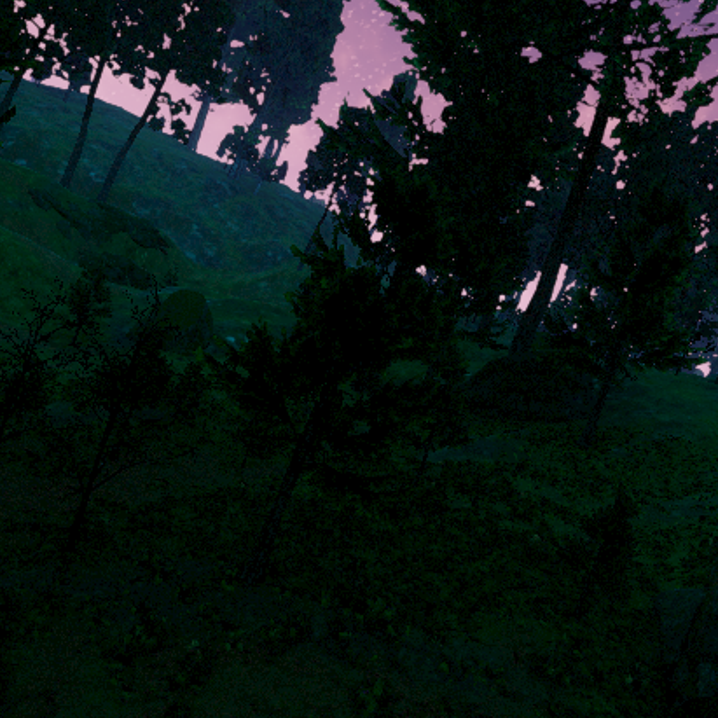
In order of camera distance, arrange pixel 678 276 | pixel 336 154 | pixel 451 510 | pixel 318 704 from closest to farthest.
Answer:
pixel 318 704, pixel 451 510, pixel 678 276, pixel 336 154

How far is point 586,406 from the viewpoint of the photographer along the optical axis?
39.7m

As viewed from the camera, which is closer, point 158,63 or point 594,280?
point 594,280

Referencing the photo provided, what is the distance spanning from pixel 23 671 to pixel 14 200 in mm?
57755

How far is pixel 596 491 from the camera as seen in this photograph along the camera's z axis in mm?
25881

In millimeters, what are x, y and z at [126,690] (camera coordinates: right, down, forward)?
(-4436, 6488, 11924)

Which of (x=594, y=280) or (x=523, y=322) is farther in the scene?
(x=523, y=322)

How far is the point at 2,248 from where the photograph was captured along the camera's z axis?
158ft

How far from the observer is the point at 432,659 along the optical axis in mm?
13052

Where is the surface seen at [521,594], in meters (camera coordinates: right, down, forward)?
(4.58, 6.52, 15.28)

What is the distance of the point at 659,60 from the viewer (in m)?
31.8

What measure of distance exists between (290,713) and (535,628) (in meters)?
6.51

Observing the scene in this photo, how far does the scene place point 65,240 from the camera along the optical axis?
2425 inches

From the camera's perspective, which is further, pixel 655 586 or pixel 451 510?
pixel 451 510

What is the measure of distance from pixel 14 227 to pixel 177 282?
692 inches

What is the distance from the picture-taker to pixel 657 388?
144 feet

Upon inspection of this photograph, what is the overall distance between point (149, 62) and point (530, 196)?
5020 cm

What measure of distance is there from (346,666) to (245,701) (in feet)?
7.56

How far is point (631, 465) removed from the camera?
1180 inches

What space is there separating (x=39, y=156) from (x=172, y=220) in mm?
17322

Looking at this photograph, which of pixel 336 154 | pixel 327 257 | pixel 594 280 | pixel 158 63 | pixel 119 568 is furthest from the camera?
pixel 336 154

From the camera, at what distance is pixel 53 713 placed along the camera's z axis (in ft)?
37.2

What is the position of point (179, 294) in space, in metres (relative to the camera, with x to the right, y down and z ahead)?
(-13.89, -5.24, 46.48)
